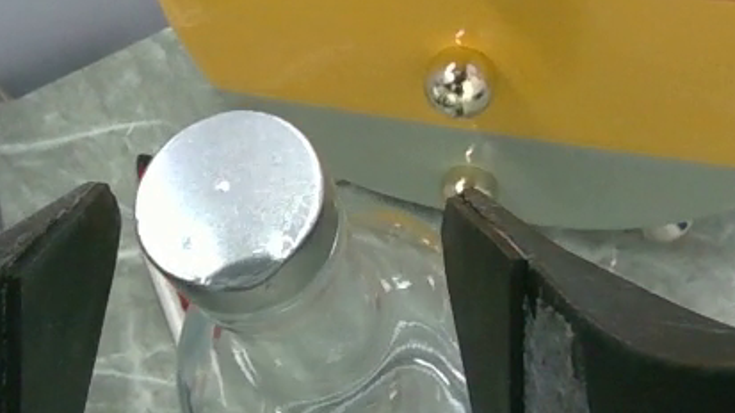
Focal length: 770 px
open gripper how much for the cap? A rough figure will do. 3 cm
